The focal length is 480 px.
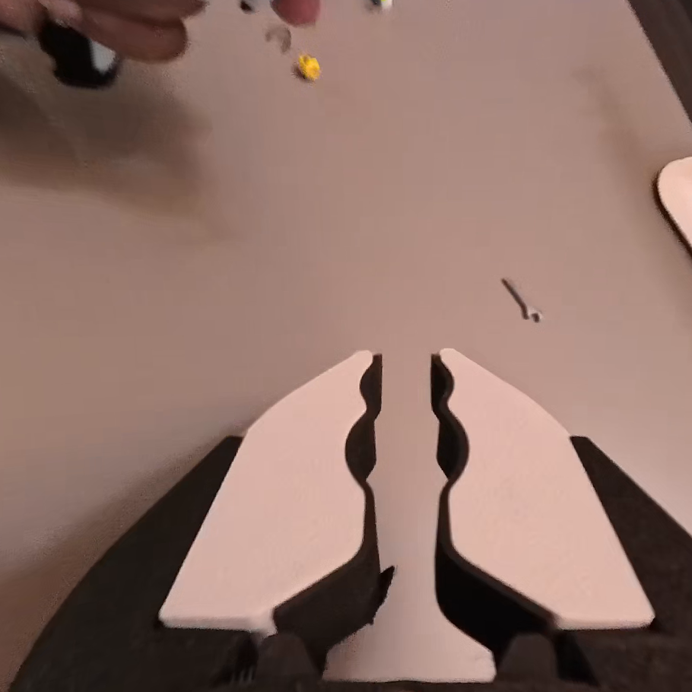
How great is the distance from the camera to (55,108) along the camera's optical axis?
0.892 ft

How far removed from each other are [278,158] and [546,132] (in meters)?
0.166

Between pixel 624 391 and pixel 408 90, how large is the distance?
21.7 cm

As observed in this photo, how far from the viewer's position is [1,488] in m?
0.192

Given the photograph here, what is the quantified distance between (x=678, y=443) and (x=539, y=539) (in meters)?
0.201

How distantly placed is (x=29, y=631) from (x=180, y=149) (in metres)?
0.221

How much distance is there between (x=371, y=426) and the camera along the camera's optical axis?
101 mm

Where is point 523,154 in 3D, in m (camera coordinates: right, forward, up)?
(0.110, 0.289, 0.115)

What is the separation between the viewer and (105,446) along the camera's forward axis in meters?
0.201

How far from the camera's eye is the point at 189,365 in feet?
0.713

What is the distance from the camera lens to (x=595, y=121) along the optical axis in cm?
30.6

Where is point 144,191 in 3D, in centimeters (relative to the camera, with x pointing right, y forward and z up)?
(-9.4, 25.5, 7.3)

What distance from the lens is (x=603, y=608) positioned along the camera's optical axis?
0.057 m

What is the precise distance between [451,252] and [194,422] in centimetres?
15.1

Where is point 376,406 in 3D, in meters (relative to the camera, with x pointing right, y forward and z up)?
(0.009, 0.120, -0.016)

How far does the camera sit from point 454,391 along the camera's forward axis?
0.106 m

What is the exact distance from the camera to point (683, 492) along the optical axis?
8.04 inches

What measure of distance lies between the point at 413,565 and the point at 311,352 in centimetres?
10.3
